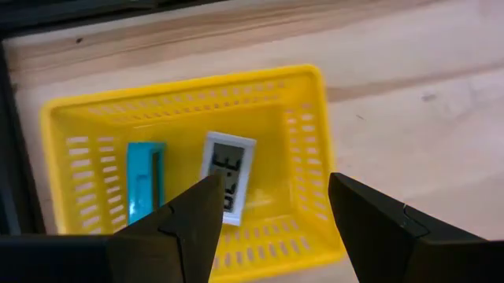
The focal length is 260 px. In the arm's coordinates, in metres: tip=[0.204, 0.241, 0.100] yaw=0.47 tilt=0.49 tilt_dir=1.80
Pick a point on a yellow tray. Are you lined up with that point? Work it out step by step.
Yellow tray: at (261, 105)
Going straight down, the gripper lands at: (253, 182)
Gap right in the picture ~ 0.006 m
Gap up in the picture ~ 0.058 m
Picture right, in the arm's axes = (cos(yaw), sin(yaw)) = (cos(0.47), sin(0.47)) = (0.892, 0.453)
Picture up, in the arm's axes = (-sin(yaw), cos(yaw)) = (-0.453, 0.892)
Move = gap right * picture right + gap up * picture up = 0.006 * (0.892, 0.453) + 0.058 * (-0.453, 0.892) = (-0.021, 0.054) m
New position = tip + move = (0.204, 0.241) + (-0.021, 0.054) = (0.183, 0.295) m
Distance to move = sqrt((-0.021)**2 + 0.054**2) = 0.058 m
Lined up (within 0.02 m)? 0.058 >= 0.02, so no
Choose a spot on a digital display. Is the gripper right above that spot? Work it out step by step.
Digital display: at (228, 153)
Going straight down, the gripper lands at: (253, 182)
Gap right in the picture ~ -0.019 m
Gap up in the picture ~ 0.021 m
Picture right, in the arm's axes = (cos(yaw), sin(yaw)) = (cos(0.47), sin(0.47)) = (0.892, 0.453)
Picture up, in the arm's axes = (-sin(yaw), cos(yaw)) = (-0.453, 0.892)
Move = gap right * picture right + gap up * picture up = -0.019 * (0.892, 0.453) + 0.021 * (-0.453, 0.892) = (-0.026, 0.010) m
New position = tip + move = (0.204, 0.241) + (-0.026, 0.010) = (0.178, 0.251) m
Distance to move = sqrt((-0.026)**2 + 0.010**2) = 0.028 m
Lined up (within 0.02 m)? 0.028 >= 0.02, so no
